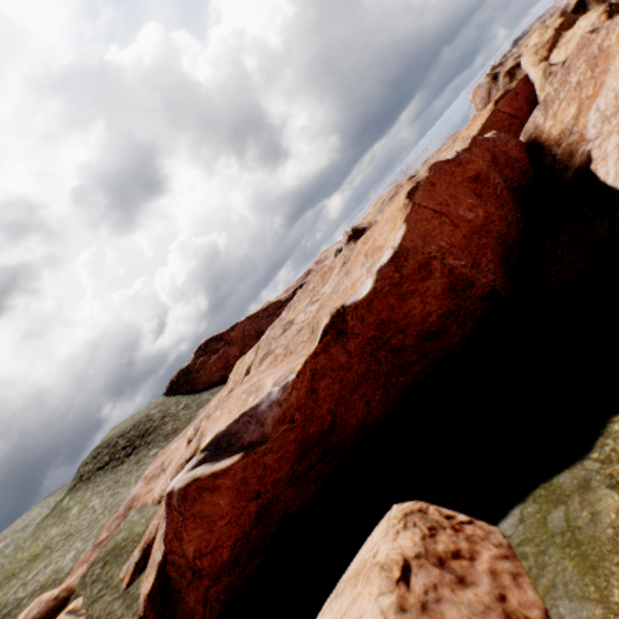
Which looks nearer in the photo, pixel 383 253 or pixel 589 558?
pixel 589 558

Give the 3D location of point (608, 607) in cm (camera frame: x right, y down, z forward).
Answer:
(693, 684, 1148)

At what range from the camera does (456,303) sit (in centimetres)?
2478

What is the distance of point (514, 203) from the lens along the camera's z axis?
107ft

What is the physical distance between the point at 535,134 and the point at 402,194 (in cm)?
1874

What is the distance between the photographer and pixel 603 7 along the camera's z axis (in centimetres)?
4119

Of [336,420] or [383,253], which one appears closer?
[336,420]

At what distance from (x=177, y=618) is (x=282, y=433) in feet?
31.8

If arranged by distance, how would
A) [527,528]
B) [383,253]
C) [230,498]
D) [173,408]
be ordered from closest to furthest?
[527,528]
[230,498]
[383,253]
[173,408]

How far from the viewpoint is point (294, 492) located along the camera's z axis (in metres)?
22.5

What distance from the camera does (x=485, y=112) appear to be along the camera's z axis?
50912 mm

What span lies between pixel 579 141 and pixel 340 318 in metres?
23.0

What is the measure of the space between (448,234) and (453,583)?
17.0 m

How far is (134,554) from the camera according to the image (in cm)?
2910

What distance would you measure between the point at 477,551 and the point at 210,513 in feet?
36.6

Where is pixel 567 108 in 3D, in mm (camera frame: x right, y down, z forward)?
(19673, -15483, 33344)

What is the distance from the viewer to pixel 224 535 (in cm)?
2054

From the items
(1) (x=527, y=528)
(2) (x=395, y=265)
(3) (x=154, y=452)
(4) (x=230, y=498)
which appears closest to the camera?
(1) (x=527, y=528)

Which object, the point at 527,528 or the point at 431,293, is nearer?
the point at 527,528

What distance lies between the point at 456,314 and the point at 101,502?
139 ft

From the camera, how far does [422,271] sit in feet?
75.8

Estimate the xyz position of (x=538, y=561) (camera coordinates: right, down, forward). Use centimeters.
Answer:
(630, 690, 1345)

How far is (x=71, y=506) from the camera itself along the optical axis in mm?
53136
